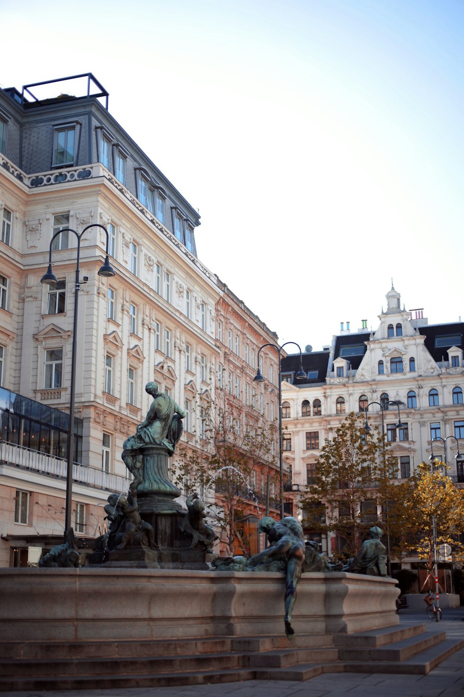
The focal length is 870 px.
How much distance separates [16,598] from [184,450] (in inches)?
1191

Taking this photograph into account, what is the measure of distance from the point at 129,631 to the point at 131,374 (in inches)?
1206

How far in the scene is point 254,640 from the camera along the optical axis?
11445mm

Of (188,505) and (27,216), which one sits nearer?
(188,505)

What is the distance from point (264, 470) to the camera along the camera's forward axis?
5684 centimetres

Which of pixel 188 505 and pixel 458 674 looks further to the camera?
pixel 188 505

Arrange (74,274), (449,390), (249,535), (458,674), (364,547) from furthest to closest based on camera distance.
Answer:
(449,390), (249,535), (74,274), (364,547), (458,674)

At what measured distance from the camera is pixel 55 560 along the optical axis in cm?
1363

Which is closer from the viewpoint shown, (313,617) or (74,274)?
(313,617)

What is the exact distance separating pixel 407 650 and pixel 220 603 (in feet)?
9.66

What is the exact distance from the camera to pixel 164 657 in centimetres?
1026

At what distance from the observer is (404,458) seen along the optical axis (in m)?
75.3

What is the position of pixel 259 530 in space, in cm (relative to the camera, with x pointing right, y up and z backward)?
(45, -301, -1432)

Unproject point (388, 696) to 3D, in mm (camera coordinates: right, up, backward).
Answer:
(1677, -3725, -9273)

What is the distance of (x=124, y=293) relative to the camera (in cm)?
4075

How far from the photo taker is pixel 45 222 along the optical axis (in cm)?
3916

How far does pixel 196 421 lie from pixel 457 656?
1298 inches

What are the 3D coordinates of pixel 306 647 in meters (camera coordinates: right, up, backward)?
(1.07, -4.28, -12.40)

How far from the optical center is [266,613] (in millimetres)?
12453

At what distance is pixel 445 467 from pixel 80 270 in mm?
30554

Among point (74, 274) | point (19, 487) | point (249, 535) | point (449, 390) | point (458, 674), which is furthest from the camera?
point (449, 390)

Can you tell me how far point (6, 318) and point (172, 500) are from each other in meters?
25.0

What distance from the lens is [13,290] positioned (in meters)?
38.6
